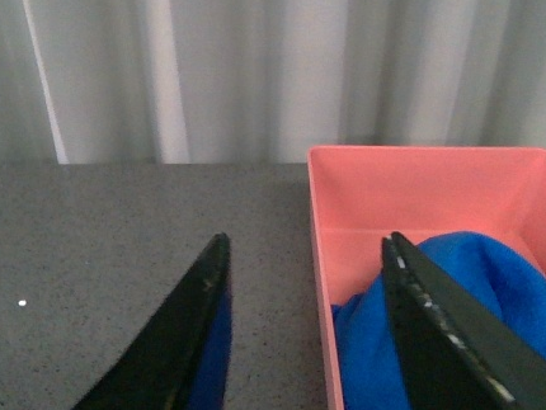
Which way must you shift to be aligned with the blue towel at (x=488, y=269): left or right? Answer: right
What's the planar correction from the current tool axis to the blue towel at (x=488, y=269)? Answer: 16.8 centimetres to the right / 20.9 centimetres down
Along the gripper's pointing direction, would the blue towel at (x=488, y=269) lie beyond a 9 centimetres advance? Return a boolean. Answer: true
